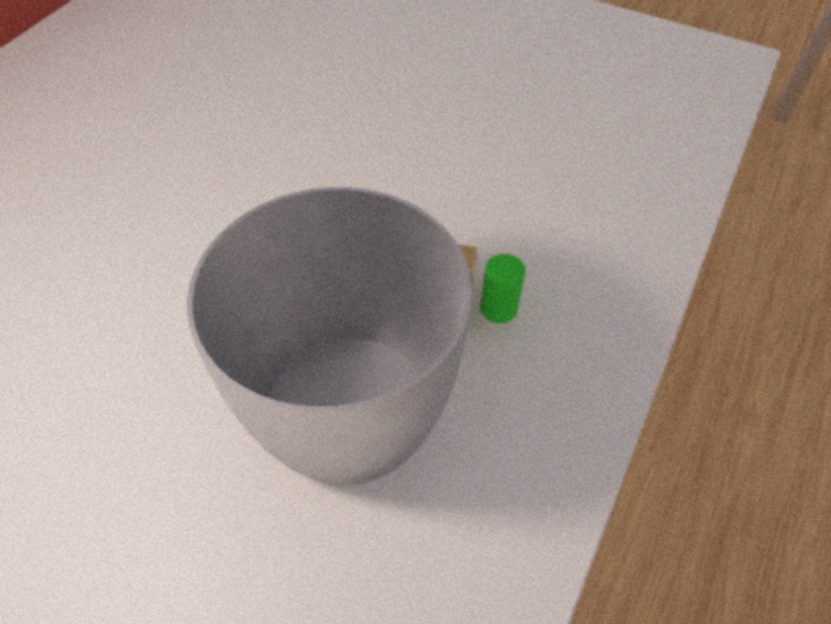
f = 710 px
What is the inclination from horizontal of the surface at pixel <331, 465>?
82 degrees
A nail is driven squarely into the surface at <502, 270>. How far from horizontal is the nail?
90 degrees
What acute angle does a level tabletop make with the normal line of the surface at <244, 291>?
5 degrees
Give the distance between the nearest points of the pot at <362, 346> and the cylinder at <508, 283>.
7.1 centimetres
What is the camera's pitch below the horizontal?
54 degrees
